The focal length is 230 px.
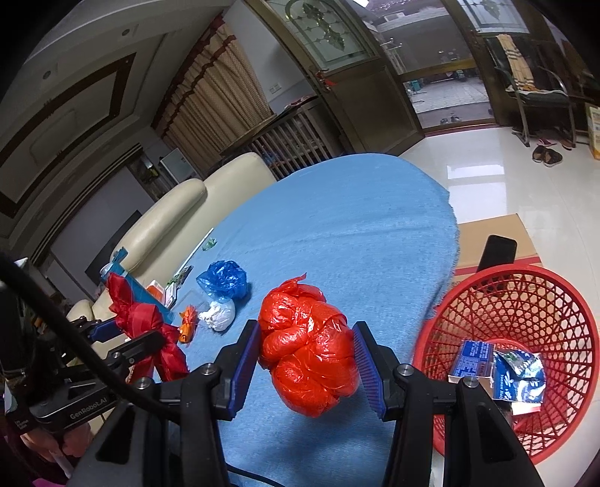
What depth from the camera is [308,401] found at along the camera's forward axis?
0.100 m

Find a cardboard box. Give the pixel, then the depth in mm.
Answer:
[474,242], 387 mm

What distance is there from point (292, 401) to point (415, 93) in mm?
3928

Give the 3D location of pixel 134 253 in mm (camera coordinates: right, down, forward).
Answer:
(-618, -38, 672)

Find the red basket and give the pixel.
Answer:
(525, 299)

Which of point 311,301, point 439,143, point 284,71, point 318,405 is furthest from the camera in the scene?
point 284,71

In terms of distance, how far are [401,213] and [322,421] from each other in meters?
0.285

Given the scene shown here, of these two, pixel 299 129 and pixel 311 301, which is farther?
pixel 299 129

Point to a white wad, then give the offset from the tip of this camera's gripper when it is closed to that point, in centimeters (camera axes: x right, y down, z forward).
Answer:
[219, 314], offset (-12.6, 3.9, 19.1)

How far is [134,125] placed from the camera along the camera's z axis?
2.902m

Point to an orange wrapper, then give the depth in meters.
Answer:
(187, 326), 0.376 meters

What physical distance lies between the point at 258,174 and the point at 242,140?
1488 mm

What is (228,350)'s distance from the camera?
0.092 metres

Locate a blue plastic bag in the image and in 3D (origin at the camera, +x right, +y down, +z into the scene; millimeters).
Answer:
(223, 279), at (-130, 25, 356)

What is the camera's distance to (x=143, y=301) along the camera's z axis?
43.1 centimetres

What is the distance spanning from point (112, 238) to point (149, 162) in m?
1.694

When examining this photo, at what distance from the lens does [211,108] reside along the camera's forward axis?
2.720 metres

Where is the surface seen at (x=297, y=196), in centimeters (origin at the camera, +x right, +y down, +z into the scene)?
(-1.8, -18.3, 60.5)

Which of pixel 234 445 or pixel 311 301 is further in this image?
pixel 234 445

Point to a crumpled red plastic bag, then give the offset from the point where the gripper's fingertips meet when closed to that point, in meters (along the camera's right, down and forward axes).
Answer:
[309, 348], offset (0.002, 0.006, -0.020)

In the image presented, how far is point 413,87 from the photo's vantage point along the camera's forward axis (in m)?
2.390

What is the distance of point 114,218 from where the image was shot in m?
3.156

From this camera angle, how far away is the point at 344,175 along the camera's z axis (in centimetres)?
53.7
